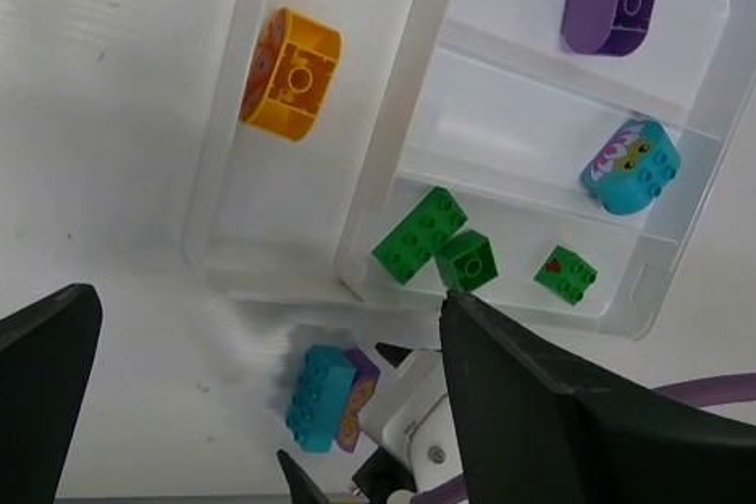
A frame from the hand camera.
[request] Of the green lego seen at [433, 223] and the cyan lego seen at [637, 163], how many sit further right in the photo than the cyan lego seen at [637, 163]: one or none?
[reply] none
[request] Passing an item from the spot of the green lego seen at [433, 223] to the spot of the cyan lego seen at [637, 163], which image direction does it move: left or right?
[reply] right
